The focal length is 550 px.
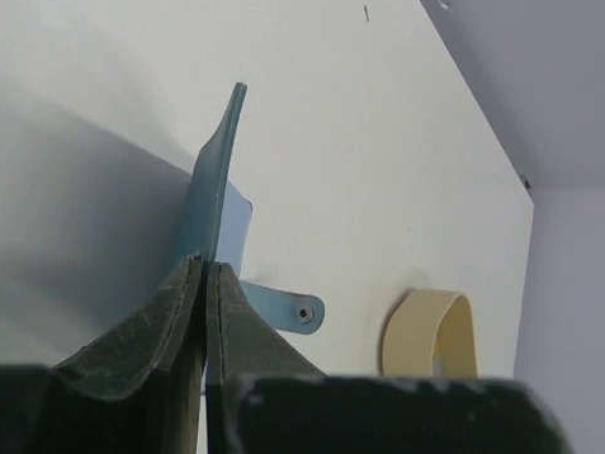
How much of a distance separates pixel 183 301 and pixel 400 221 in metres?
0.386

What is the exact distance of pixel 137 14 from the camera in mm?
236

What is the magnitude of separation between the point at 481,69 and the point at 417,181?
0.199 metres

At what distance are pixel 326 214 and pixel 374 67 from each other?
0.131 m

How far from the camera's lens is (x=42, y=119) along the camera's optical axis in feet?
0.654

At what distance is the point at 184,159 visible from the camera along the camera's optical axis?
0.869 feet

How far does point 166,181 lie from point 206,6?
0.306 feet

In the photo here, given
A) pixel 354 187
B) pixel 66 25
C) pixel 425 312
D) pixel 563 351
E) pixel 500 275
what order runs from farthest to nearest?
1. pixel 563 351
2. pixel 500 275
3. pixel 425 312
4. pixel 354 187
5. pixel 66 25

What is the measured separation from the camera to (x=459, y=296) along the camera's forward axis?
0.476m

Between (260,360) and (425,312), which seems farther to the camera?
(425,312)

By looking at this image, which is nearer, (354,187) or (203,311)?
(203,311)

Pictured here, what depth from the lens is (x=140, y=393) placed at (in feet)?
0.194

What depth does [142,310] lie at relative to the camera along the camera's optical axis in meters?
0.102

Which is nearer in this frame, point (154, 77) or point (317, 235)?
point (154, 77)

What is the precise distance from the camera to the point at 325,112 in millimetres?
371

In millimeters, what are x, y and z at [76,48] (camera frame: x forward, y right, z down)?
(211, -92, -72)

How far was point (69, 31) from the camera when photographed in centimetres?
20.7

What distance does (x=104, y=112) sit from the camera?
224 millimetres

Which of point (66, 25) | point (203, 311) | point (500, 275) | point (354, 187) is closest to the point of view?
point (203, 311)

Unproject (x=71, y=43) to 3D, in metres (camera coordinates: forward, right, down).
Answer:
(0.208, -0.093, -0.074)

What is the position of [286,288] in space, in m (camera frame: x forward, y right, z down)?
(0.342, -0.011, 0.038)

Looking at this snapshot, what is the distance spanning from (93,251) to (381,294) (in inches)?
11.03

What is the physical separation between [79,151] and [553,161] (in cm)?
74.3
